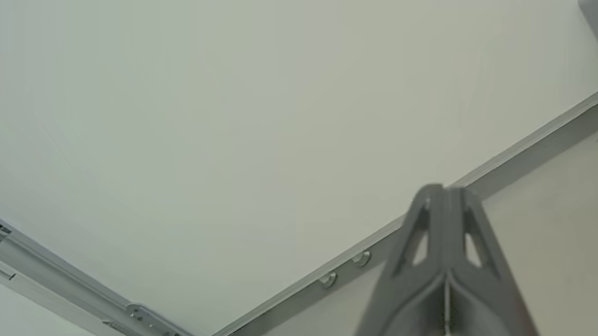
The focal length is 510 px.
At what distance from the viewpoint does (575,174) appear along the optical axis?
694 mm

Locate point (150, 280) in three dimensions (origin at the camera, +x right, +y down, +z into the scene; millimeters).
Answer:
(-250, 197, 974)

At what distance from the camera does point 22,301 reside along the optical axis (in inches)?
33.16

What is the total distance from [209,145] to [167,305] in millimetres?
361

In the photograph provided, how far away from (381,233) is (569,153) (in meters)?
0.34

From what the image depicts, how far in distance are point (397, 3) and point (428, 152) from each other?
236mm

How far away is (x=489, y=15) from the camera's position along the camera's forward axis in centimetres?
63.9

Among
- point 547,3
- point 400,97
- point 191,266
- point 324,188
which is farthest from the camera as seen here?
point 191,266

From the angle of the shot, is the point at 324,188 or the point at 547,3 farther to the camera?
the point at 324,188

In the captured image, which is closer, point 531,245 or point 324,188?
point 531,245

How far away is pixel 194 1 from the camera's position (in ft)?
2.27

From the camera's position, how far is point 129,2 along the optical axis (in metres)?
0.70

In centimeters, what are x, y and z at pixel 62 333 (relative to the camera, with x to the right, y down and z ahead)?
(-34.2, 24.6, 85.6)

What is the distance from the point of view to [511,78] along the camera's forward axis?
68.3cm

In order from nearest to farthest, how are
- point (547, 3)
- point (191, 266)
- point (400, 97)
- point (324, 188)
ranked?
point (547, 3), point (400, 97), point (324, 188), point (191, 266)

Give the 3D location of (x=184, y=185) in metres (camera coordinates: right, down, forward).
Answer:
(-0.171, 0.026, 0.852)

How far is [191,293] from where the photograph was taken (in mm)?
983

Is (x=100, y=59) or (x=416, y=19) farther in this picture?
(x=100, y=59)

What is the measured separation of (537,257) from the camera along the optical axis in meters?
0.65

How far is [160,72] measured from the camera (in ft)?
2.47

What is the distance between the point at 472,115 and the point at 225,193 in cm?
40.8

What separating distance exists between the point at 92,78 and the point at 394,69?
1.354ft

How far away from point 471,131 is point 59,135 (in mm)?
604
